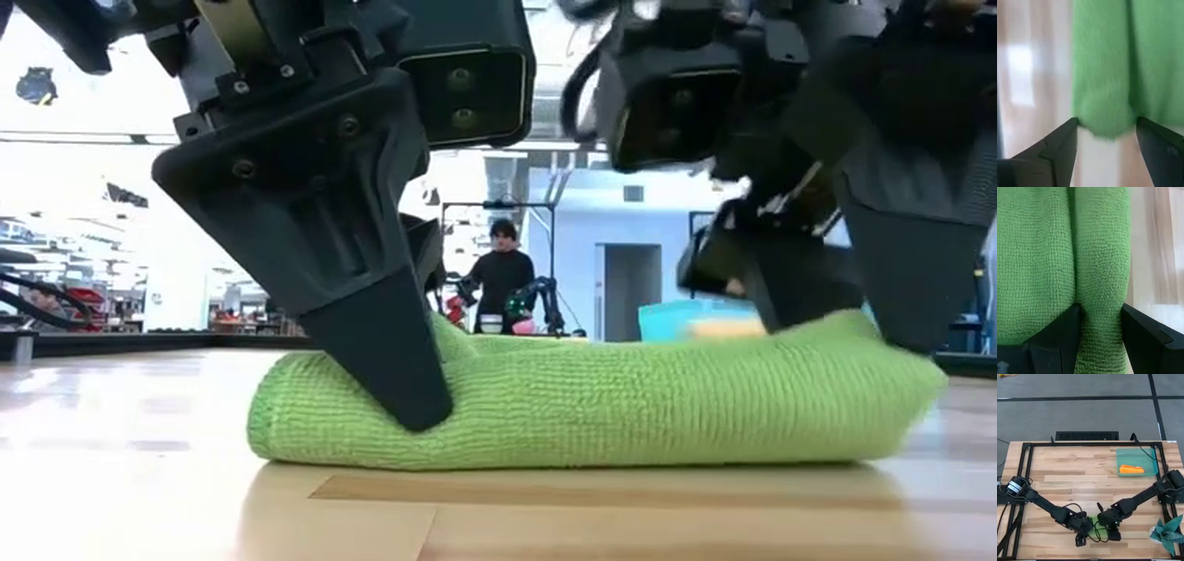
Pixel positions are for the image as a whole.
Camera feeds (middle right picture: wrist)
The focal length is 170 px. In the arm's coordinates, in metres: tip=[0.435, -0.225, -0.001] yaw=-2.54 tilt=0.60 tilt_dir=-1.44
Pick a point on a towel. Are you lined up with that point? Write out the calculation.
Towel: pixel (1102, 304)
Going straight down, the gripper lands at: (1097, 311)
Gap right in the image: about -0.002 m
Gap up in the image: about 0.004 m
Image right, in the arm's axes = (cos(yaw), sin(yaw)) = (cos(-2.54), sin(-2.54)) = (-0.824, -0.566)
Image up, in the arm's axes = (-sin(yaw), cos(yaw)) = (0.566, -0.824)
Move = gap right * image right + gap up * image up = -0.002 * (-0.824, -0.566) + 0.004 * (0.566, -0.824) = (0.004, -0.002) m
Goal = tip + move = (0.435, -0.225) + (0.004, -0.002) = (0.439, -0.227) m
Length of the move = sqrt(0.004^2 + (-0.002)^2) = 0.004 m
Lined up (within 0.02 m)? 0.004 < 0.02, so yes
